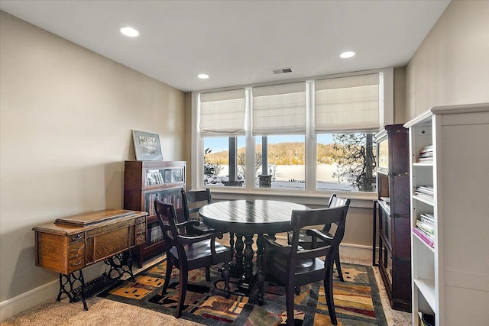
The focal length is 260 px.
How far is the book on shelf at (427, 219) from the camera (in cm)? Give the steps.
Opposite edges: (419, 219), (434, 219)
Physical size ≈ 10.0 cm
Size in the image = 434 - 419 = 15 px
Distance from the camera = focal length * physical size / size in the image = 260 * 10.0 / 15 = 173.3 cm
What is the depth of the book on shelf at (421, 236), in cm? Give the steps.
Opposite edges: (412, 227), (434, 246)
Physical size ≈ 18.6 cm
Size in the image = sqrt((434 - 412)^2 + (246 - 227)^2) = 29 px
Distance from the camera = focal length * physical size / size in the image = 260 * 18.6 / 29 = 166.8 cm
